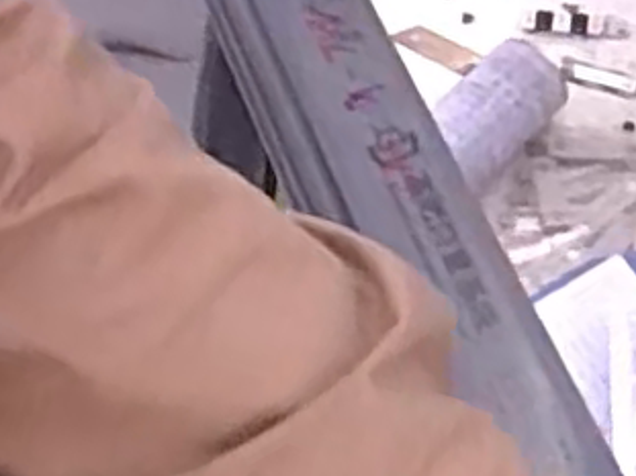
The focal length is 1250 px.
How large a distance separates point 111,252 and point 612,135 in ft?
2.177

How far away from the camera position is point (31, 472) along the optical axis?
1.084 ft

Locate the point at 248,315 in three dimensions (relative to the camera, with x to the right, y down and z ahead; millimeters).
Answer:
(-17, 20, 318)

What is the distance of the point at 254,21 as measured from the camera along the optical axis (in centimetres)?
63.3

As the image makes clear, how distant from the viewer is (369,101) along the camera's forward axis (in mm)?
579

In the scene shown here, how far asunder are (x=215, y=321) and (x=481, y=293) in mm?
212

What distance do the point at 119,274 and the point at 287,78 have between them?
313mm

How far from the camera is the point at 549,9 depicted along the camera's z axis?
0.979m

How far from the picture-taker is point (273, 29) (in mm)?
622

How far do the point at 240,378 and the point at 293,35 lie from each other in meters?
0.330

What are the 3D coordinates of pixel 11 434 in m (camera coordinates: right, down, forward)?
(-0.077, 0.050, 0.326)

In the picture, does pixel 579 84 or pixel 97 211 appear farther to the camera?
pixel 579 84

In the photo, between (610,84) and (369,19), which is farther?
(610,84)

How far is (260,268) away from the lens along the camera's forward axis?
12.78 inches

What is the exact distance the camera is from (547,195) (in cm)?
88.1

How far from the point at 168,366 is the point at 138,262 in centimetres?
2.7

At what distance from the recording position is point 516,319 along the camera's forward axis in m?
0.496

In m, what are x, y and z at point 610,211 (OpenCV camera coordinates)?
(0.204, -0.019, 0.860)

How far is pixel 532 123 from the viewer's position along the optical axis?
0.886 metres

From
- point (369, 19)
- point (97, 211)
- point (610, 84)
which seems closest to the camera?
point (97, 211)

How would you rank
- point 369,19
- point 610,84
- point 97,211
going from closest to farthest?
point 97,211
point 369,19
point 610,84

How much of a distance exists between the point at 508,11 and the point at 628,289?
30.8cm

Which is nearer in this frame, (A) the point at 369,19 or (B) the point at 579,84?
(A) the point at 369,19
